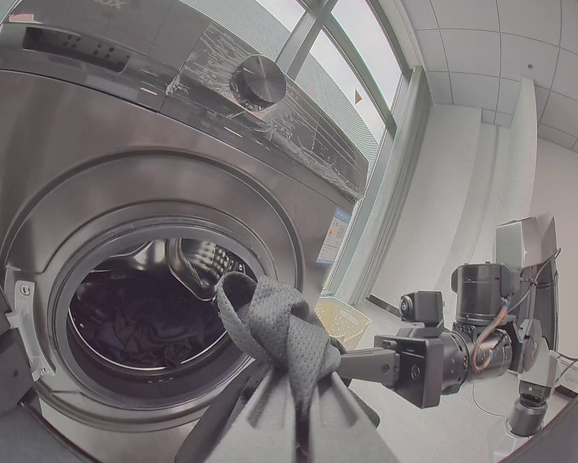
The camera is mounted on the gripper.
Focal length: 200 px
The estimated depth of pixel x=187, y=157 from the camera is eighteen centimetres.
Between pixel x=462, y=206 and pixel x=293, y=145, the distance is two hundred forty-nine centimetres.
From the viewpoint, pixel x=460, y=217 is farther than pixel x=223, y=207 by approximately one hundred fifty-seven centimetres.
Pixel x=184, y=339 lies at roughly thirty-four centimetres from the camera.
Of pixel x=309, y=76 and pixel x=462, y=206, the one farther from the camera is pixel x=462, y=206.
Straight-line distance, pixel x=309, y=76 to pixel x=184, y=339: one hundred forty-six centimetres.
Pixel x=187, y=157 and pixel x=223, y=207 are seven centimetres apart.
